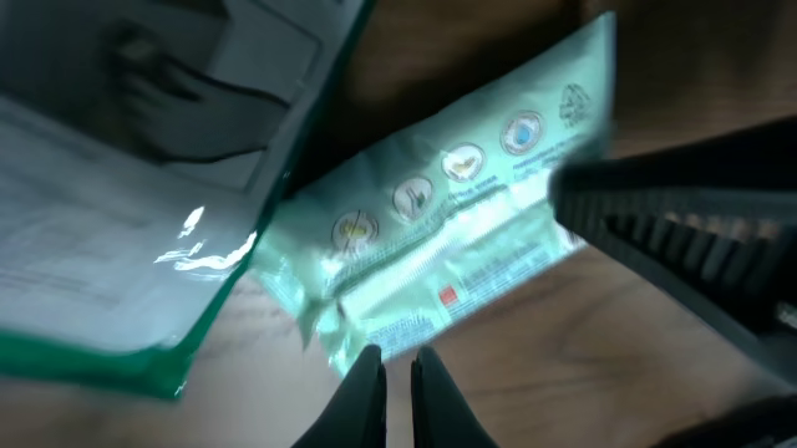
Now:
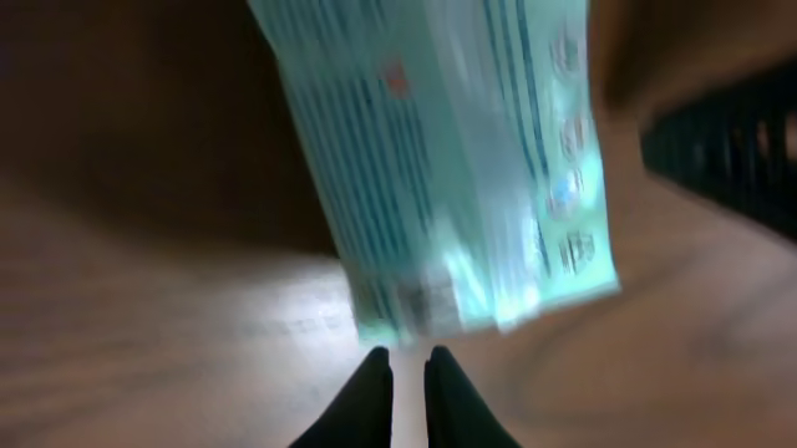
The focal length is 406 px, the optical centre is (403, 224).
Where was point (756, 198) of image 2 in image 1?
moved
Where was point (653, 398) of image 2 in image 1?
[633, 355]
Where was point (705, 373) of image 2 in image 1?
[666, 341]
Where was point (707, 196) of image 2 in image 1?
moved
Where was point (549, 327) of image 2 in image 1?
[597, 302]
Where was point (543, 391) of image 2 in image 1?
[576, 345]
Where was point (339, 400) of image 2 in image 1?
on the gripper
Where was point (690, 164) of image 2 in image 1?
moved
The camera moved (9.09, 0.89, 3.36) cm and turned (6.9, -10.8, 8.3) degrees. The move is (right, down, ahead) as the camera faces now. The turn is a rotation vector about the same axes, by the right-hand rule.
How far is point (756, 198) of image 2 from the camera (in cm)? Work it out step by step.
Same point in image 1: it moved, so can't triangulate
Depth ~ 8.6 cm
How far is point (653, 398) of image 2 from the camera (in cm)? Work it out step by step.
Same point in image 1: (633, 355)
Lens distortion: small
Corrected for the turn = (633, 355) rotated by (-6.9, 10.8, -8.3) degrees = (788, 387)
Parallax in x = 788 - 653 = 135 px
Pixels from centre = 788 - 403 = 385 px
Depth = (focal length * move right - pixels from centre * move ahead) / parallax = (406 * 9.09 - 385 * 3.36) / 135 = (3690.54 - 1293.6) / 135 = 2396.94 / 135 = 17.8 cm
